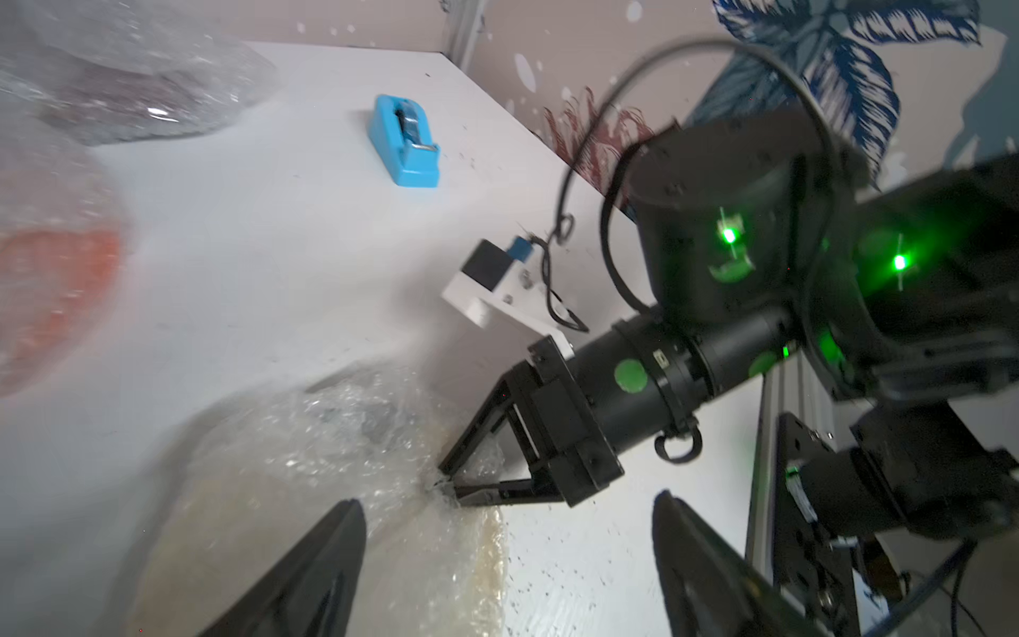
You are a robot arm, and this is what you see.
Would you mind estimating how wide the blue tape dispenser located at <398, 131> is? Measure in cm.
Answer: Probably around 6.1 cm.
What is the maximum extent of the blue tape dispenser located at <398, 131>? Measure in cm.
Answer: around 10.8 cm
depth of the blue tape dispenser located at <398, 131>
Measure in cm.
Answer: Maybe 38.8 cm.
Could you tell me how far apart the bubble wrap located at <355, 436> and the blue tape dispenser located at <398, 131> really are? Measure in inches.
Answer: Looks like 12.1 in.
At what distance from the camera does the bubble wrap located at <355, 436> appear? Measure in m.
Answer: Estimated at 0.217 m.
